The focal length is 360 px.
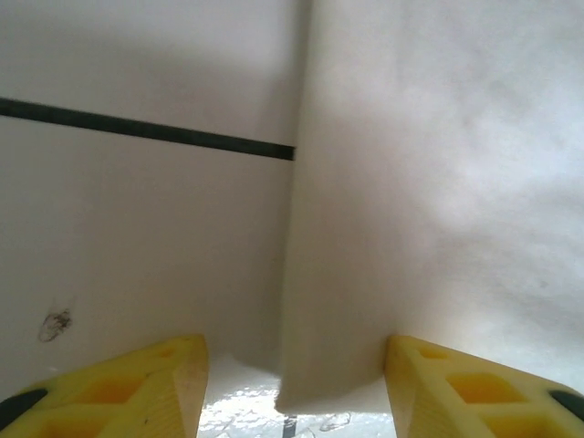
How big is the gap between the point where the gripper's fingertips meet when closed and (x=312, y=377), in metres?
0.01

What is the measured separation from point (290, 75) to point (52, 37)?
5.6 centimetres

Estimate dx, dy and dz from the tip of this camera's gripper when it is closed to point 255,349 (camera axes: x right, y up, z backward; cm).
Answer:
(-1.1, -0.1, -0.5)

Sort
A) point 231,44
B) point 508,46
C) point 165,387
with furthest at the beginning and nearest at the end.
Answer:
point 508,46 > point 231,44 > point 165,387

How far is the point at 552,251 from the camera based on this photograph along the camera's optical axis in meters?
0.12

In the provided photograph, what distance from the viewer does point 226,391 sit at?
0.10m

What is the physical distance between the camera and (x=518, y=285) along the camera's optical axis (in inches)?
4.80

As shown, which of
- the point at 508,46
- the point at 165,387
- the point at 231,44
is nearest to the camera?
the point at 165,387

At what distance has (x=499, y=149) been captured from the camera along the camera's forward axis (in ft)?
0.37

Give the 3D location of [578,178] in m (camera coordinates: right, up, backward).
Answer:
(0.100, 0.015, -0.124)

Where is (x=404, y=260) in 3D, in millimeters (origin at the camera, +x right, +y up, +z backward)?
(34, -12, -108)

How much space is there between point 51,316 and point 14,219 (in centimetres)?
2.3

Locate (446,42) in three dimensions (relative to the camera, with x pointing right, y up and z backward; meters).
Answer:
(0.046, 0.053, -0.106)

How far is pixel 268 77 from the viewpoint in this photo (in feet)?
0.31

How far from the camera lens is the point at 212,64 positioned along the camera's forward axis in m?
0.09

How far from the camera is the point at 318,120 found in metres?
0.10

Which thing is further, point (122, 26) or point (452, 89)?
point (452, 89)

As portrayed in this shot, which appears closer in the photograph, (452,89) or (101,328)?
(101,328)

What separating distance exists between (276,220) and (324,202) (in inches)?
0.56

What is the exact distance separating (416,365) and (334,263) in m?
0.04

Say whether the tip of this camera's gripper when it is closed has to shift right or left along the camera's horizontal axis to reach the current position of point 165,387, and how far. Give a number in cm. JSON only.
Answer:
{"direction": "left", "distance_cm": 2.5}

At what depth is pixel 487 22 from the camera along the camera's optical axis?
0.360 ft

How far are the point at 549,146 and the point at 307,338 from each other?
0.337 feet

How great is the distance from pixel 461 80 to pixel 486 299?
71mm

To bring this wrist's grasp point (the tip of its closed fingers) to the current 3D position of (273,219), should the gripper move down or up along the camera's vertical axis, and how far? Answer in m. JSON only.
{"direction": "up", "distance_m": 0.035}

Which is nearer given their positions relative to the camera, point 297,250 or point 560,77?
point 297,250

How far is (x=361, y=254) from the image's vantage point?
103 millimetres
